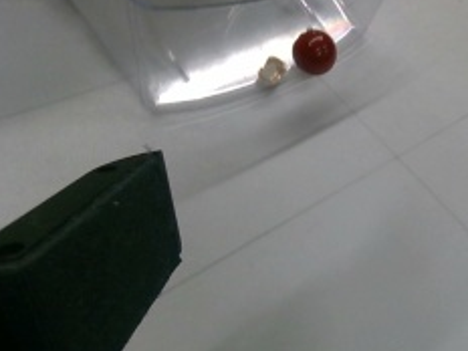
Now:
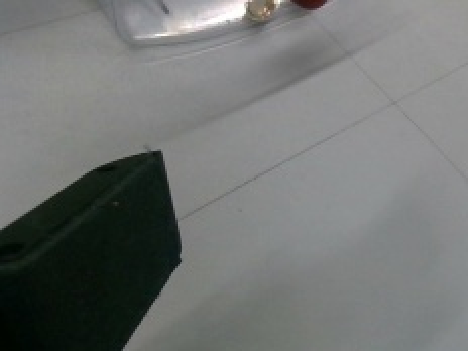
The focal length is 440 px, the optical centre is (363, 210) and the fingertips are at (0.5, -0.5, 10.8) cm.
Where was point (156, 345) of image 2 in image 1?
out of view
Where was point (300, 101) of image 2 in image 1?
[308, 158]
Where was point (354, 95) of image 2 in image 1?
[358, 151]
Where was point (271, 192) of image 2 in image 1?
[279, 246]
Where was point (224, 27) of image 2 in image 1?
[238, 91]
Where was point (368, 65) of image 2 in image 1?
[371, 122]
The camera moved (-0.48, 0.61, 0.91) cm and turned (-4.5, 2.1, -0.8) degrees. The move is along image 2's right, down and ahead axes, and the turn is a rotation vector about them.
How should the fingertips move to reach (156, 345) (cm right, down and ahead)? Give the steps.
In image 1: out of view, so can't triangulate
Estimated depth ≈ 11.8 cm
Right of the camera = (x − centre x) × depth / focal length = (156 − 363) × 11.8 / 440 = -5.6 cm
Down from the camera = (y − centre y) × depth / focal length = (345 − 210) × 11.8 / 440 = 3.6 cm
Offset = (right, down, depth) − fingertips = (-5.6, 3.6, 11.8) − (0.5, -0.5, 10.8) = (-6.1, 4.1, 1.0) cm
Between the fingers? no
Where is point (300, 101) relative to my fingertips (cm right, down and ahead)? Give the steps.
In image 1: (308, 158)
Lens distortion: small
Corrected for the turn = (308, 158) rotated by (4.5, -2.1, 0.8) degrees = (292, 121)
Shift in y = 121 − 101 = 20 px
Pixels from centre = 121 − 210 = -89 px
Depth = (focal length × move down − pixels from centre × move ahead) / shift = (440 × 0.61 − (-89) × 0.91) / 20 = (268.4 − (-80.99)) / 20 = 349.39 / 20 = 17.5 cm
Right of the camera = (x − centre x) × depth / focal length = (300 − 363) × 17.5 / 440 = -2.5 cm
Down from the camera = (y − centre y) × depth / focal length = (101 − 210) × 17.5 / 440 = -4.3 cm
Offset = (right, down, depth) − fingertips = (-2.5, -4.3, 17.5) − (0.5, -0.5, 10.8) = (-3.0, -3.8, 6.7) cm
Between the fingers? no
